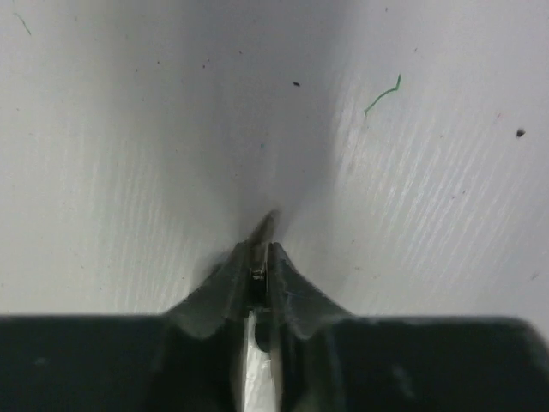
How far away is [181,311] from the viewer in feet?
0.261

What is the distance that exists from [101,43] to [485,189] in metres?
0.154

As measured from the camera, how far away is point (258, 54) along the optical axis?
128 mm

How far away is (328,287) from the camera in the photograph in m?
0.166

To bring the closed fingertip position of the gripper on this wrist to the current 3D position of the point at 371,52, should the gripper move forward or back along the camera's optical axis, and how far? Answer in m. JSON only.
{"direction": "back", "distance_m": 0.021}

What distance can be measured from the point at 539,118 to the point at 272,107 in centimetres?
9.8

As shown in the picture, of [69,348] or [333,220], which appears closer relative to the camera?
[69,348]

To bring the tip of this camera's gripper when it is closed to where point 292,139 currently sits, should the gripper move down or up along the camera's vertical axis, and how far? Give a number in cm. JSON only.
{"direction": "up", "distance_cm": 4.2}

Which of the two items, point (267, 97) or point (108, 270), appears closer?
point (267, 97)

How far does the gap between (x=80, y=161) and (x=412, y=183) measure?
0.429 feet

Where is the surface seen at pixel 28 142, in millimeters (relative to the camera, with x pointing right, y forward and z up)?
(-95, 140, 25)

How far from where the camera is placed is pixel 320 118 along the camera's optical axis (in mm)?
137

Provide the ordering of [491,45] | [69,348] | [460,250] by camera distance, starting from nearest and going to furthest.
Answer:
1. [69,348]
2. [491,45]
3. [460,250]

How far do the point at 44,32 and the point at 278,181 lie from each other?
98mm

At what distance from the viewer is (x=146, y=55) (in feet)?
0.420

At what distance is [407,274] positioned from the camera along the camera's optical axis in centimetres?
16.4

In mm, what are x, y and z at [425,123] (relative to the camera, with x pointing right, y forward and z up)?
(55, 138, 30)

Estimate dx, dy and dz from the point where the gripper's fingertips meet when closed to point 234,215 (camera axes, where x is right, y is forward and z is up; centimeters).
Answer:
(-1.0, 0.3, 1.4)

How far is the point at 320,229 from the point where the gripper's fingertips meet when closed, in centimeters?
2.7

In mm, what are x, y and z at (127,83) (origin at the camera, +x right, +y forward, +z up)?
(-53, 132, 44)

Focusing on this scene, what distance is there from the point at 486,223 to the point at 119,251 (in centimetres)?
15.5

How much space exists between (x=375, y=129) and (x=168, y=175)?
81mm

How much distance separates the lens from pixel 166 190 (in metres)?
0.148

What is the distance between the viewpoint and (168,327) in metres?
0.034

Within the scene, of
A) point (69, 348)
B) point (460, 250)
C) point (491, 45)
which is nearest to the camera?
point (69, 348)

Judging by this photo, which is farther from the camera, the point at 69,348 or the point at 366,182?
the point at 366,182

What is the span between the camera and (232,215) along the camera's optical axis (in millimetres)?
152
